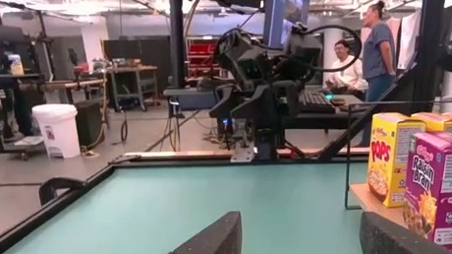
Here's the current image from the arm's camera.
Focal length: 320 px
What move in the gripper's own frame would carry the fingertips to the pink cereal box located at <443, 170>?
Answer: Right by 0.148 m, down by 0.046 m and forward by 0.180 m.
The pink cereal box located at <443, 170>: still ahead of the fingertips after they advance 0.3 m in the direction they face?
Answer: Nope.
